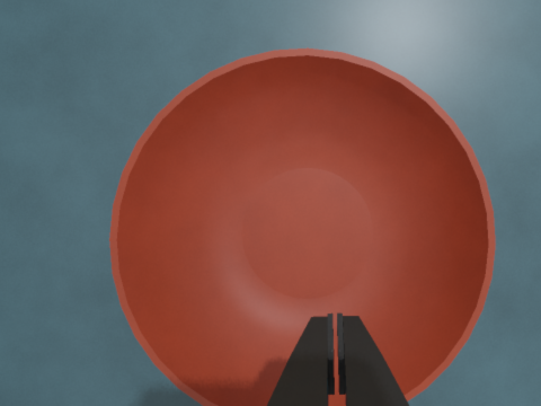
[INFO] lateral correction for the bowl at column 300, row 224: 1.6 cm to the left
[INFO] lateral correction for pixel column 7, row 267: 16.7 cm to the left
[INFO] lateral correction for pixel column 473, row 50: 7.6 cm to the right
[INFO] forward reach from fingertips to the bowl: 11.0 cm
